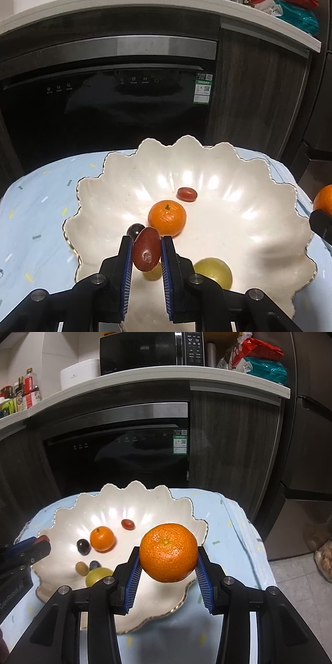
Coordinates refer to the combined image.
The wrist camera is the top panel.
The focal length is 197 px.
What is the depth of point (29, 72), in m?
0.357
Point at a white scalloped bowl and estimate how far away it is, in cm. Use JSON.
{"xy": [260, 230], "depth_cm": 23.3}
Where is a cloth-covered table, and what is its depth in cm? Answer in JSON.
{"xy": [27, 230], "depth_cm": 24.3}
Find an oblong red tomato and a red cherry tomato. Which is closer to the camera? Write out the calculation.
Oblong red tomato: pixel (146, 252), depth: about 11.0 cm
Red cherry tomato: pixel (187, 194), depth: about 27.3 cm
Depths: 11.0 < 27.3
Closer: oblong red tomato
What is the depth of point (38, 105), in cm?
42.7
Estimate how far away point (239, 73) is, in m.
0.401
